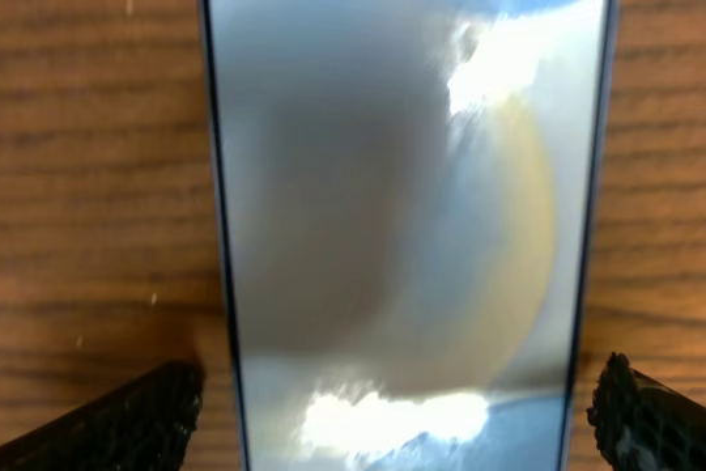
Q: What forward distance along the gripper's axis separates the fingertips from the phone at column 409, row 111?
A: 0.019 meters
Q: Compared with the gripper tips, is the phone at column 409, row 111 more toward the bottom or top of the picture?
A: top
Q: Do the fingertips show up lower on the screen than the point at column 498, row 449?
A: no
